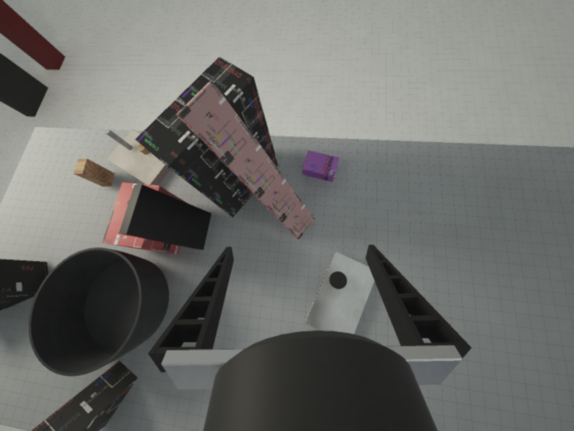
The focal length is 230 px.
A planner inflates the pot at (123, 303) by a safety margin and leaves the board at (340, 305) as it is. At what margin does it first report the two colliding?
22.5 centimetres.

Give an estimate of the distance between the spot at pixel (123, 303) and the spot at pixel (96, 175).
23.9 centimetres.

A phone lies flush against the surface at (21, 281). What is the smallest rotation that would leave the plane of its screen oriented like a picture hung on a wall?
0 degrees.

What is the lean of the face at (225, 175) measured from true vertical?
0 degrees.

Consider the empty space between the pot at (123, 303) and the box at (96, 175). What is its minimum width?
14.6 centimetres.

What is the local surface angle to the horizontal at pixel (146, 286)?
86 degrees.

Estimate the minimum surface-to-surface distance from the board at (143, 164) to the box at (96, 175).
1.6 centimetres.

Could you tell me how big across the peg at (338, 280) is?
2.6 centimetres.

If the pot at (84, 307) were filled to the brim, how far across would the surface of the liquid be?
15.8 centimetres.

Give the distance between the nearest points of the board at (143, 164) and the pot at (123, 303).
12.7 centimetres.

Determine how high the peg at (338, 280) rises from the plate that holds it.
1.0 centimetres.

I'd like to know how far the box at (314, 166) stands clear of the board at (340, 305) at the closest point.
12.4 centimetres.

